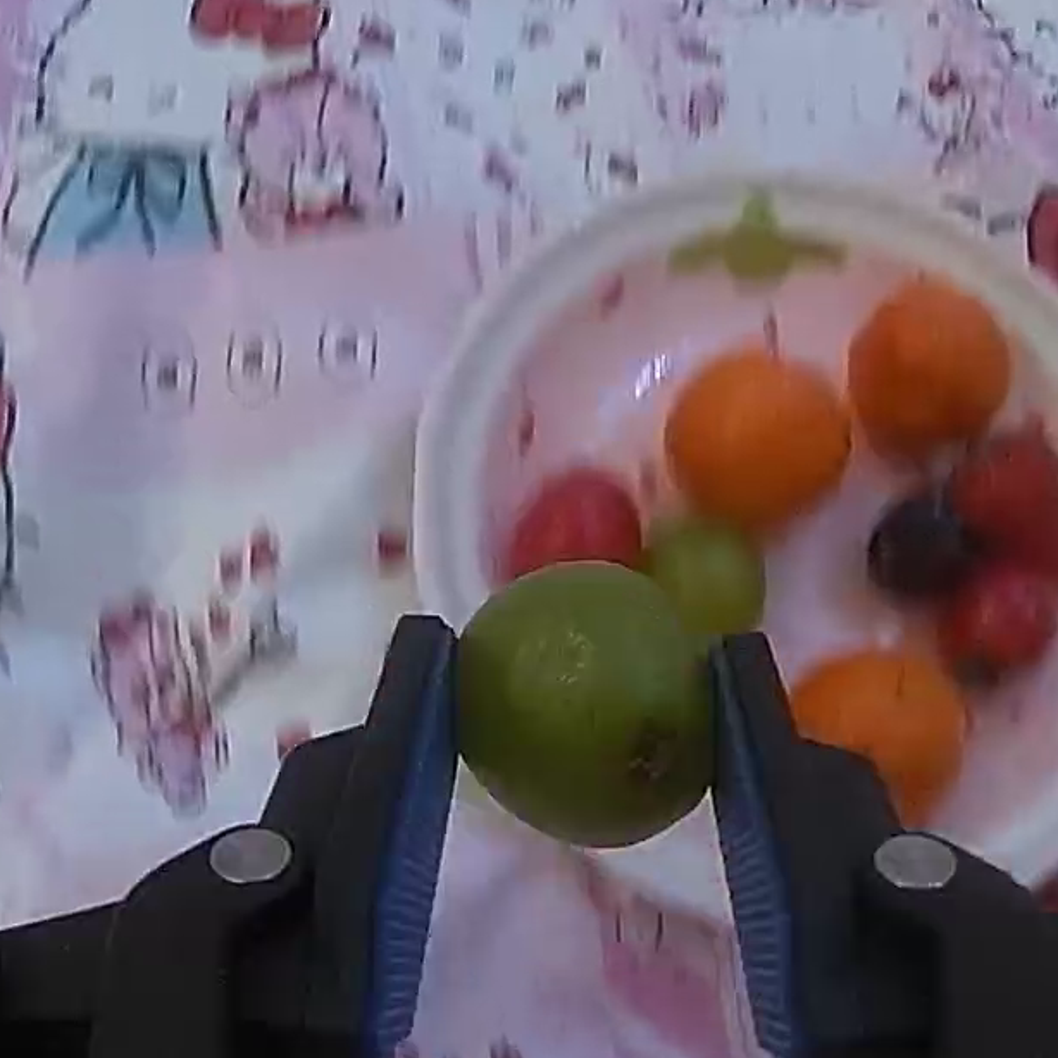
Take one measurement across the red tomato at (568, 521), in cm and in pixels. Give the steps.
Real span ≈ 2.8 cm
Edge pixels: (515, 528), (639, 512)
Span in pixels = √((639 - 515)² + (528 - 512)²) = 125 px
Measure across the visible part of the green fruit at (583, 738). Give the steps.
Real span ≈ 3.3 cm
Edge pixels: (583, 562), (583, 845)
Span in pixels = 845 - 562 = 283 px
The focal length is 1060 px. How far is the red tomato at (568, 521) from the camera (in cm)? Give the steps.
Depth = focal length × real span / span in pixels = 1060 × 2.8 / 125 = 23.7 cm
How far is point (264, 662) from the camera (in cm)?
22.7
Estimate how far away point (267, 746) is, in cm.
22.0
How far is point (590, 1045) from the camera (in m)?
0.19
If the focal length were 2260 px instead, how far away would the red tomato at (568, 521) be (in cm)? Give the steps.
Depth = focal length × real span / span in pixels = 2260 × 2.8 / 125 = 50.6 cm
